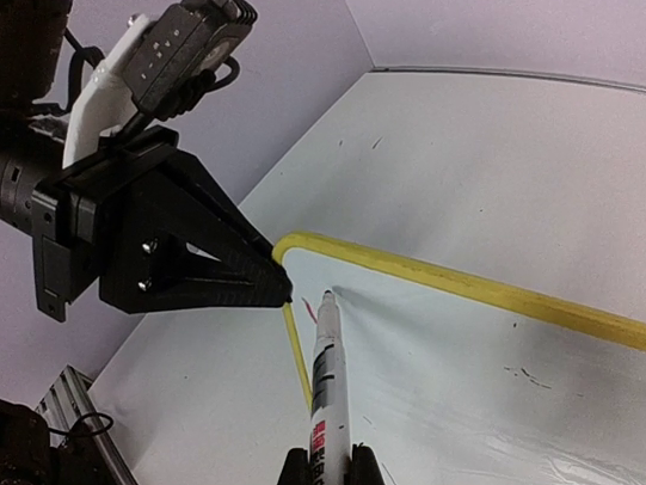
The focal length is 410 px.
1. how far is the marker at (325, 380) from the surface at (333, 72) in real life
Approx. 67.9 centimetres.
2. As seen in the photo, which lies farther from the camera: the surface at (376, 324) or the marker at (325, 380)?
The surface at (376, 324).
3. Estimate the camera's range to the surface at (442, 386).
Approx. 14.3 centimetres.
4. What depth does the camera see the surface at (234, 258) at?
Approx. 17.3 centimetres.
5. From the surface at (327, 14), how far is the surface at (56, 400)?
Approx. 75.7 centimetres.
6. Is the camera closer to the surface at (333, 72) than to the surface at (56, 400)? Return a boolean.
False
